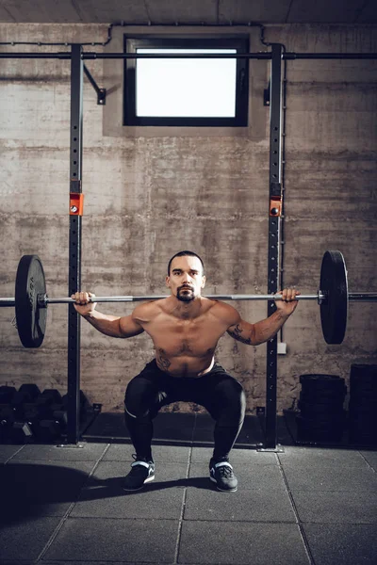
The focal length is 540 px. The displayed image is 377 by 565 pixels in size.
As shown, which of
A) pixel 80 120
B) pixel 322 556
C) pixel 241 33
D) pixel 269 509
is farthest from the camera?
pixel 241 33

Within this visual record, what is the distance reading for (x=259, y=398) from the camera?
4.11 m

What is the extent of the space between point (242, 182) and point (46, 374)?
2113 millimetres

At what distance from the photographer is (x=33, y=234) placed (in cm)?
413

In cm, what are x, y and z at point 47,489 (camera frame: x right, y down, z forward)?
(-70, 102, 265)

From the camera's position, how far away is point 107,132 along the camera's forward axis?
409cm

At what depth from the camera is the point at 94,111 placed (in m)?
4.09

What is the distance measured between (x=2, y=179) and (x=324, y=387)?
2817 mm

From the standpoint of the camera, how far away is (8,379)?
4176 mm

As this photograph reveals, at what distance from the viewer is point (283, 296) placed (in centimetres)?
287

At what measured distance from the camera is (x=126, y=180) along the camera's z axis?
4.11 meters

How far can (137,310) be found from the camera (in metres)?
3.04

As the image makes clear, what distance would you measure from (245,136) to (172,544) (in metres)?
2.95

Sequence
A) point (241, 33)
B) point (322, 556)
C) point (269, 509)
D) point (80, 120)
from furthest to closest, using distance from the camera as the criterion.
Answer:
point (241, 33) > point (80, 120) > point (269, 509) > point (322, 556)

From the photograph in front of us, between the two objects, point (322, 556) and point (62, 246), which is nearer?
point (322, 556)

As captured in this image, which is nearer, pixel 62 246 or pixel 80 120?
pixel 80 120

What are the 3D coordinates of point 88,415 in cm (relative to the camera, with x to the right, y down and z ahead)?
(-75, 99, 399)

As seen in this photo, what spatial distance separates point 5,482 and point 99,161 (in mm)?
2394

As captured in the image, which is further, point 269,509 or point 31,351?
point 31,351

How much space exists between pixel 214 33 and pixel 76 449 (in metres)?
3.10

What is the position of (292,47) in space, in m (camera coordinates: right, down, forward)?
(0.78, -1.76, 4.03)

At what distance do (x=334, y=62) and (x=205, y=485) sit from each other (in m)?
3.14

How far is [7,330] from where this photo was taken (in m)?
4.15
